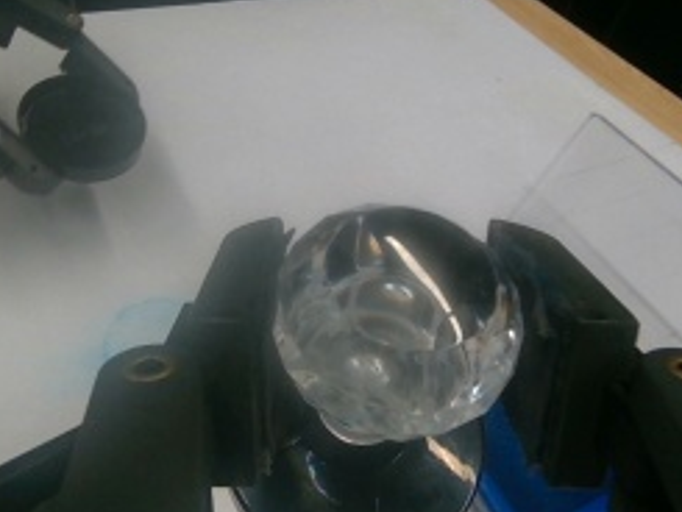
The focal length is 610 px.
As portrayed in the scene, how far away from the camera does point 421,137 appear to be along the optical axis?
0.402 m

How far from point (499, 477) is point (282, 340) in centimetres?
17.7

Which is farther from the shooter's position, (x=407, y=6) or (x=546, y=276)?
(x=407, y=6)

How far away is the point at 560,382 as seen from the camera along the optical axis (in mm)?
77

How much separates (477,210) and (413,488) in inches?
10.98

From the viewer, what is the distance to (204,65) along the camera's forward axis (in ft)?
1.381

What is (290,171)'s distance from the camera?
0.357 metres

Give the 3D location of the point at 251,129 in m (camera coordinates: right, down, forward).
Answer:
(-0.056, -0.080, 0.380)

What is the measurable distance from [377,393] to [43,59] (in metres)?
0.404

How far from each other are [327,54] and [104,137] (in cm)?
22.5

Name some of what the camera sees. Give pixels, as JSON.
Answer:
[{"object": "clear faceted-knob stamp", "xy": [396, 318]}]

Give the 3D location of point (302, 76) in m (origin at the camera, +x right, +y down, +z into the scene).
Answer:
(-0.028, -0.128, 0.431)

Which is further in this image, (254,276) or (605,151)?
(605,151)

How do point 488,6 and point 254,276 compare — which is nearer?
point 254,276

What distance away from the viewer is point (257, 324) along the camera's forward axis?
79mm

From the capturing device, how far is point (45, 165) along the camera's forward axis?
26.1 centimetres

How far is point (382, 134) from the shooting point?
0.397 m

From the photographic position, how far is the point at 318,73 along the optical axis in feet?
1.429
